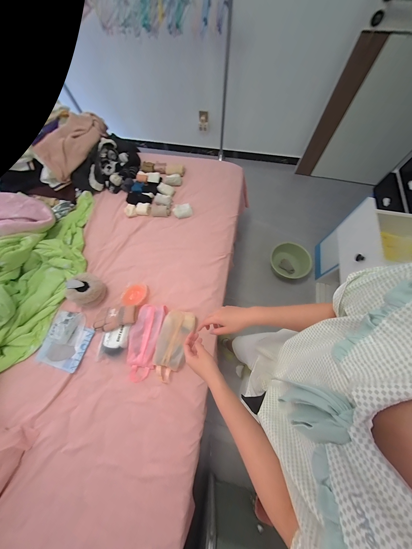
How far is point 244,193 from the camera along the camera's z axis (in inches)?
50.63

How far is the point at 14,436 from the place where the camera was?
2.178 ft

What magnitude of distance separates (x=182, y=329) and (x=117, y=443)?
46.9cm

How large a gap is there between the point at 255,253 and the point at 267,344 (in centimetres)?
115.0

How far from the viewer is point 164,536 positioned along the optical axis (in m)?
0.58

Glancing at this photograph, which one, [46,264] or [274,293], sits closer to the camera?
[46,264]

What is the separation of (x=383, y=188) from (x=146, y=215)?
125.8 cm

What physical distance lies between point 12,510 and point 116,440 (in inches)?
15.03

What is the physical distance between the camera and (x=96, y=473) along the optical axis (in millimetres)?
632

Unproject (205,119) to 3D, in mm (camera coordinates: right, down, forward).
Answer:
(-8, -1501, 1733)

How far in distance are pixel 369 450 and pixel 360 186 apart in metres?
2.40

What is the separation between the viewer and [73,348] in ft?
2.53

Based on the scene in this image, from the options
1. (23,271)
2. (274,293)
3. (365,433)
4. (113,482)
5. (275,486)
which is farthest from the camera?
(274,293)

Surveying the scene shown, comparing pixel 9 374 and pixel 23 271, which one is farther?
pixel 23 271

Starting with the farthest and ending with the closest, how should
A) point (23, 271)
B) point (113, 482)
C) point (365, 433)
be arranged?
point (23, 271)
point (113, 482)
point (365, 433)

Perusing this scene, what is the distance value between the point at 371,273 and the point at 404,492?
0.28m

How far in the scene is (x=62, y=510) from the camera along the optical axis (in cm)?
60.9

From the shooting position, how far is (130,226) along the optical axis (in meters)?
1.01

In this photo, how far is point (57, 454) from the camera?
64.7 cm

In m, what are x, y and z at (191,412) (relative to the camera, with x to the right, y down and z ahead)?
(-0.055, 0.524, 0.676)

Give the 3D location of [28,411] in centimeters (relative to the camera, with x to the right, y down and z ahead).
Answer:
(-70.9, 55.0, 71.5)

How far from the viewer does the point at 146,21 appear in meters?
0.99
